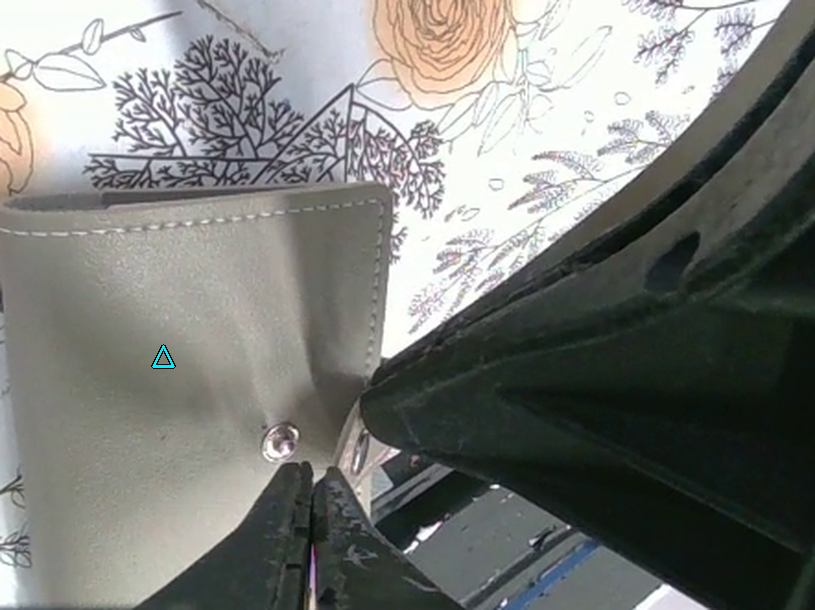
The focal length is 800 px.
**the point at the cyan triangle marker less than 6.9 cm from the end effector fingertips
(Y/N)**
Y

